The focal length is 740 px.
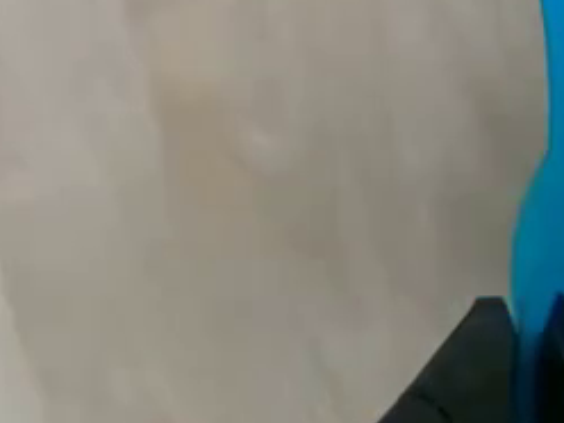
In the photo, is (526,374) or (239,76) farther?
(239,76)

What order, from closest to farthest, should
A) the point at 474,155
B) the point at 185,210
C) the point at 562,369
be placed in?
1. the point at 562,369
2. the point at 474,155
3. the point at 185,210

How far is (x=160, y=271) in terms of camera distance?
6.79 inches

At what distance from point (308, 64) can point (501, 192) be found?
4.8 centimetres

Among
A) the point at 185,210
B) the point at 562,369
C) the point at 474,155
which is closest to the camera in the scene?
the point at 562,369

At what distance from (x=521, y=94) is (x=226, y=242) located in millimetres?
71

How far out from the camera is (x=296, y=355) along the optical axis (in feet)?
0.544

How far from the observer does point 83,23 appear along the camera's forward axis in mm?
169

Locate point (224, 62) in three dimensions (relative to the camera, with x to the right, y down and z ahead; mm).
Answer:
(-11, -32, 161)

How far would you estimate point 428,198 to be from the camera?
0.152 meters

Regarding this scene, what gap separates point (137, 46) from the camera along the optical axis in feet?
0.546

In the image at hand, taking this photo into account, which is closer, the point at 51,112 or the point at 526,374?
the point at 526,374

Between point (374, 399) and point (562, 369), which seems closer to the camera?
point (562, 369)

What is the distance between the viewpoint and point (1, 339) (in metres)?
0.187

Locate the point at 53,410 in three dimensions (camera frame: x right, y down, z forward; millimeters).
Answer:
(-51, 46, 186)

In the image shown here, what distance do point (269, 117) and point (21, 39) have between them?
0.190 feet

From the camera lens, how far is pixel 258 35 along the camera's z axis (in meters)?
0.158

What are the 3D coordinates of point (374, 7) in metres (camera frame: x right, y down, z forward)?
(0.019, -0.042, 0.149)

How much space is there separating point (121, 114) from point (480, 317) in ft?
0.336

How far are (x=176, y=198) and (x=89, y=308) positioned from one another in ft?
0.109

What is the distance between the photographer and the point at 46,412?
0.612ft

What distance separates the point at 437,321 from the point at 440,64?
54 mm

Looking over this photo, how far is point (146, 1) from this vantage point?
164 mm
